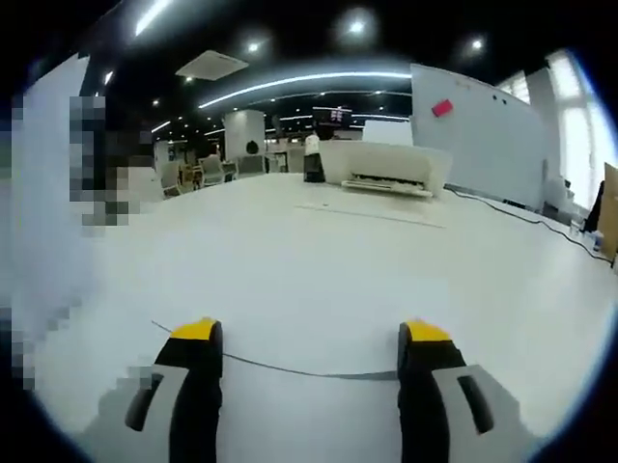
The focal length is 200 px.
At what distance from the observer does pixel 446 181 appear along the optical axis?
772 millimetres

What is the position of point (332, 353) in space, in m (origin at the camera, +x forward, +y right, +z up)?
(0.103, 0.013, -0.069)

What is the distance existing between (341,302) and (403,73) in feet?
14.032

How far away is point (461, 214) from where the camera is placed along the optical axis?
375mm

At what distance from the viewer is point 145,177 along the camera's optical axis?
1367mm

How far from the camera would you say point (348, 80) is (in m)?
3.529

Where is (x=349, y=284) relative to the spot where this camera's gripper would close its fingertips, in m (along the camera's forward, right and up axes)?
(0.039, 0.022, 0.013)

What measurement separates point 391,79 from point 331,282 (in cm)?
489.8

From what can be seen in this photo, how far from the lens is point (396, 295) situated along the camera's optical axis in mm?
149

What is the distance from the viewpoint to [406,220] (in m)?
0.323

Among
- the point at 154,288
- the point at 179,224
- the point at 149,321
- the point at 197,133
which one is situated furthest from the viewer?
the point at 197,133

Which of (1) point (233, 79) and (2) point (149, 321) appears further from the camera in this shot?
(1) point (233, 79)

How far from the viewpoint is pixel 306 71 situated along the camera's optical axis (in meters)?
3.067

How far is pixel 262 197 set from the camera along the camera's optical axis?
48.9 centimetres

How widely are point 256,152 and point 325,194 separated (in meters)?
2.601

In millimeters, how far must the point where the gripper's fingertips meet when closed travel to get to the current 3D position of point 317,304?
18

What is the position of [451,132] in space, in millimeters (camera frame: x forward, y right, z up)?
(674, 647, 466)

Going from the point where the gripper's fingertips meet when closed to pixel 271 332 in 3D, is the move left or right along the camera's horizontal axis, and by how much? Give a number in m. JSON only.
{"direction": "left", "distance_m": 0.036}

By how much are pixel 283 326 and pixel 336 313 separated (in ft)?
0.124

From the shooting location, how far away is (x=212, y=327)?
92 millimetres

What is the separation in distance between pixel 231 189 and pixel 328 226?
1.456 ft

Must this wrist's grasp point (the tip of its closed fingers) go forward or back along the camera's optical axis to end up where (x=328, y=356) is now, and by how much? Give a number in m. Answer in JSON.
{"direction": "back", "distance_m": 0.027}

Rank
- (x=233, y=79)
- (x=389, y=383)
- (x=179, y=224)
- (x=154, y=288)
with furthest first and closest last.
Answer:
(x=233, y=79), (x=179, y=224), (x=154, y=288), (x=389, y=383)

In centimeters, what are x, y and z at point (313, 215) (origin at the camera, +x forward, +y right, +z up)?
(34.3, 0.6, 3.2)

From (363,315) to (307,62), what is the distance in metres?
4.079

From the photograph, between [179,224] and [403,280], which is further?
[179,224]
